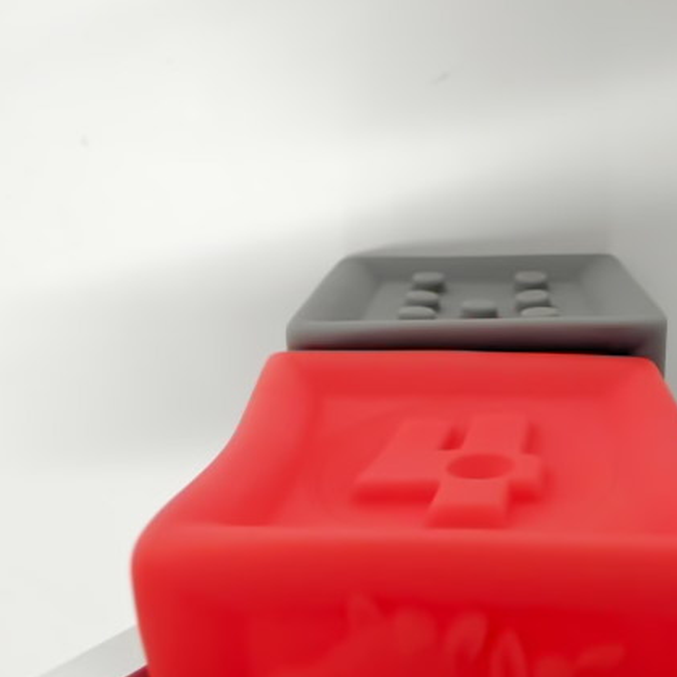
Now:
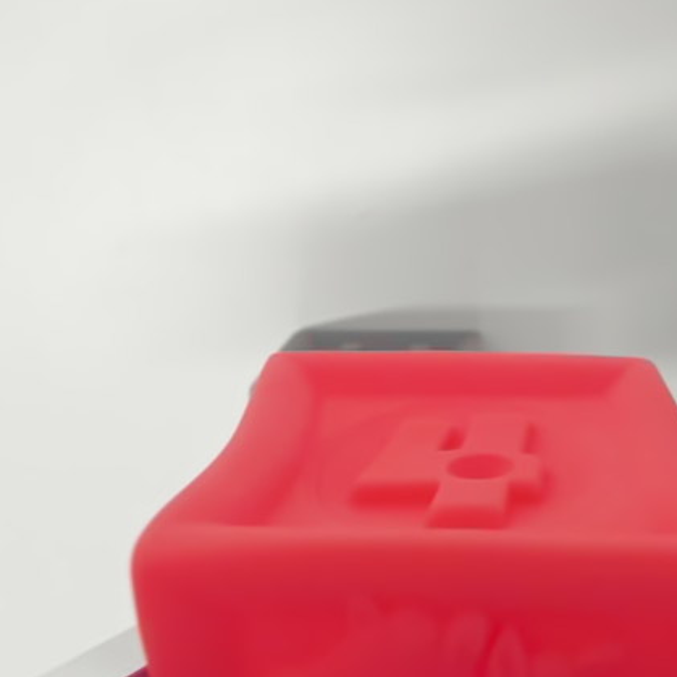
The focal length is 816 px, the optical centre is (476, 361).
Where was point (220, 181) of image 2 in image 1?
[226, 31]
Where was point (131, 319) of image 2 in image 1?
[99, 246]
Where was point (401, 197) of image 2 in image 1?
[498, 51]
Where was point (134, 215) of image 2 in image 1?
[99, 87]
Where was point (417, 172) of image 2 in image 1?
[523, 9]
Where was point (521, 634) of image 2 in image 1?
moved
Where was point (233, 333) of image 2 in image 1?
[248, 265]
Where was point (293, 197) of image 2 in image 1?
[335, 54]
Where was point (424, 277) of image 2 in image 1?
[529, 174]
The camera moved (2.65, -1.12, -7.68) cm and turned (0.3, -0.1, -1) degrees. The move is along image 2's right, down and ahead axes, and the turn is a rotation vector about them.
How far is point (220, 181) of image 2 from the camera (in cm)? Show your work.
In image 1: (226, 31)
Lens distortion: small
Corrected for the turn = (226, 31) rotated by (-0.3, 0.1, 1) degrees = (234, 32)
Parallax in y = 32 − 181 = -149 px
Pixels from centre = 32 − 361 = -329 px
Depth = (focal length × move down − pixels from centre × move ahead) ÷ parallax = (816 × (-1.12) − (-329) × (-7.68)) ÷ (-149) = (-913.92 − 2526.72) ÷ (-149) = -3440.64 ÷ (-149) = 23.1 cm
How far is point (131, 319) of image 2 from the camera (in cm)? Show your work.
In image 1: (99, 246)
Lens distortion: small
Corrected for the turn = (99, 246) rotated by (-0.3, 0.1, 1) degrees = (103, 244)
Parallax in y = 244 − 319 = -75 px
Pixels from centre = 244 − 361 = -117 px
Depth = (focal length × move down − pixels from centre × move ahead) ÷ parallax = (816 × (-1.12) − (-117) × (-7.68)) ÷ (-75) = (-913.92 − 898.56) ÷ (-75) = -1812.48 ÷ (-75) = 24.2 cm
